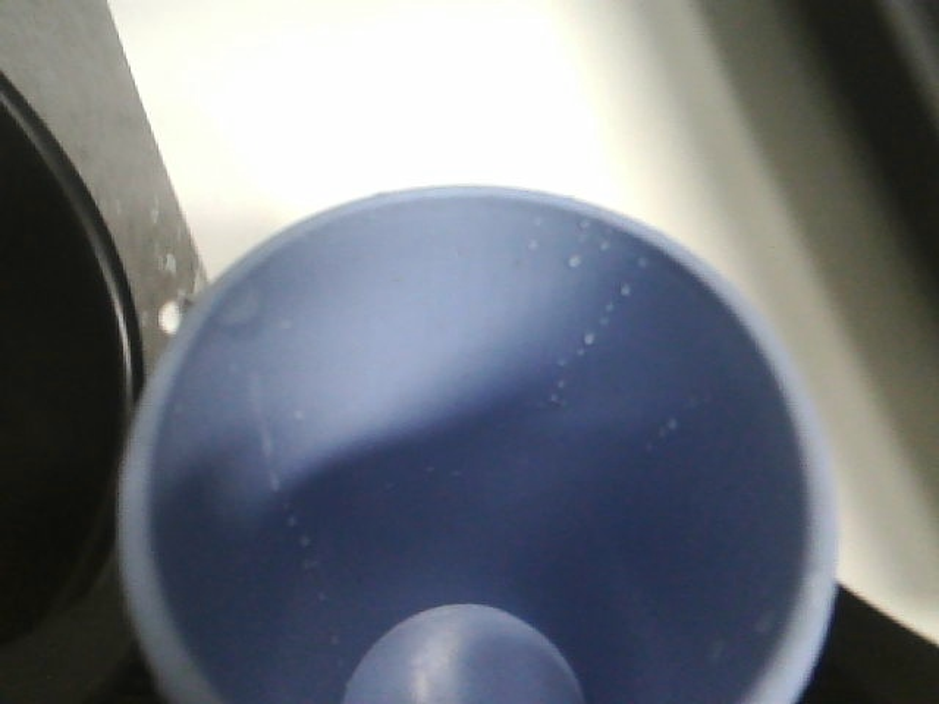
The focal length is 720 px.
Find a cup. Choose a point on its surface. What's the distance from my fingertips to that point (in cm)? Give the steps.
Where the fingertips would meet: at (483, 533), depth ≈ 11.7 cm
Cup: at (479, 456), depth ≈ 15.1 cm
Forward = object depth - fingertip depth = 15.1 - 11.7 = 3.4 cm
Right of the fingertips ≈ 0.0 cm
Down from the fingertips ≈ -0.7 cm
Straight-line distance = √(forward² + right² + down²) = √(3.4² + 0.0² + (-0.7)²) = 3.5 cm
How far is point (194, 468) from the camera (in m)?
0.097
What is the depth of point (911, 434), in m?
0.270
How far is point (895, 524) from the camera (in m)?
0.278
